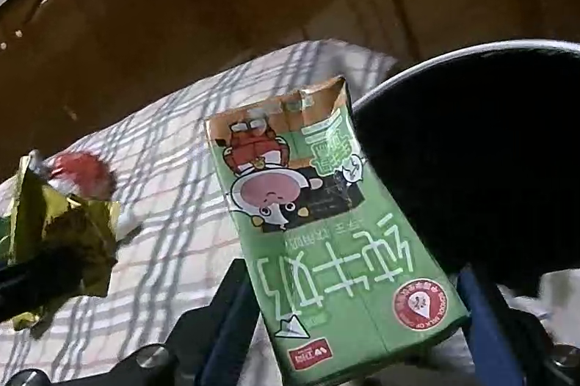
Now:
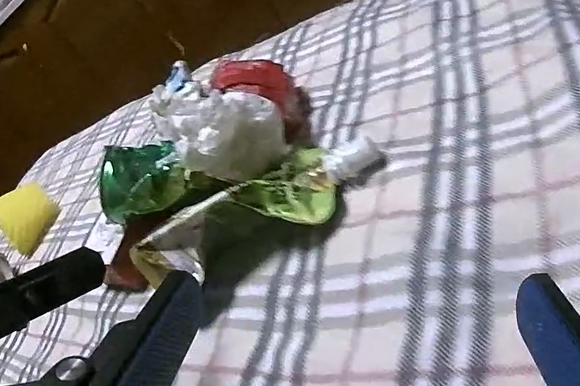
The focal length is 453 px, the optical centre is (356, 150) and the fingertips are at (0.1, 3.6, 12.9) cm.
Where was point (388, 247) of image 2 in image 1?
[127, 284]
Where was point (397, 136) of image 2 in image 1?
[154, 209]
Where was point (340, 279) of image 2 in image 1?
[103, 305]
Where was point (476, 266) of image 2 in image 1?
[167, 296]
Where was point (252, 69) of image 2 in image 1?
[76, 159]
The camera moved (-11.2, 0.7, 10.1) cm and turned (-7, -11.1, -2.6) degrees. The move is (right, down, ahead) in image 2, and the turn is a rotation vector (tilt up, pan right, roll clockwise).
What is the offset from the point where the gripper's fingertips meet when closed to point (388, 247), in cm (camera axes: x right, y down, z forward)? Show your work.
Match in image 1: (127, 284)
Lens distortion: too large to triangulate
Depth ≈ 19.2 cm
Right of the camera = (x - centre x) × depth / focal length = (388 - 356) × 19.2 / 453 = 1.4 cm
Down from the camera = (y - centre y) × depth / focal length = (247 - 150) × 19.2 / 453 = 4.1 cm
Offset = (right, down, depth) - fingertips = (1.4, 4.1, 19.2) - (0.1, 3.6, 12.9) = (1.3, 0.5, 6.3) cm
Between the fingers? no
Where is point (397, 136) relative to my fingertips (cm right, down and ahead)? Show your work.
Match in image 1: (154, 209)
Lens distortion: too large to triangulate
Depth ≈ 24.4 cm
Right of the camera = (x - centre x) × depth / focal length = (397 - 356) × 24.4 / 453 = 2.2 cm
Down from the camera = (y - centre y) × depth / focal length = (136 - 150) × 24.4 / 453 = -0.8 cm
Offset = (right, down, depth) - fingertips = (2.2, -0.8, 24.4) - (0.1, 3.6, 12.9) = (2.1, -4.4, 11.5) cm
Between the fingers? no
